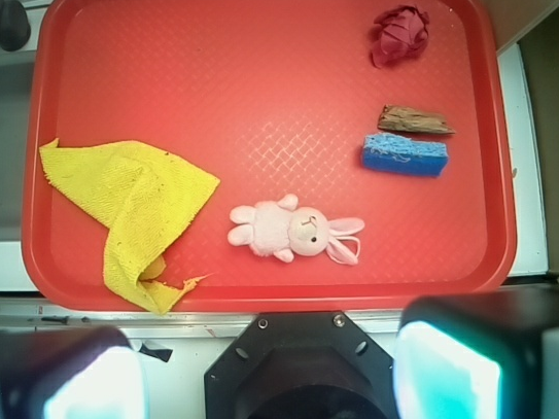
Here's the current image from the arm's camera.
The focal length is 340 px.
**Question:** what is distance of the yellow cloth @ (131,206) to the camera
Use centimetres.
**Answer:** 26.2 centimetres

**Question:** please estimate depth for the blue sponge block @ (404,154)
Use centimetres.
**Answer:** 27.6 centimetres

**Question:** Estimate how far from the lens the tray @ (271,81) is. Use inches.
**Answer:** 11.6 inches

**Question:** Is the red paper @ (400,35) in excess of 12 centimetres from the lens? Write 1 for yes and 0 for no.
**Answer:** 1

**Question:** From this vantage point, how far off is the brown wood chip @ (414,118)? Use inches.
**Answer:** 11.4 inches

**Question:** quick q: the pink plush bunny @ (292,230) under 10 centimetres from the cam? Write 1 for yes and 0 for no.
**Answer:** 0

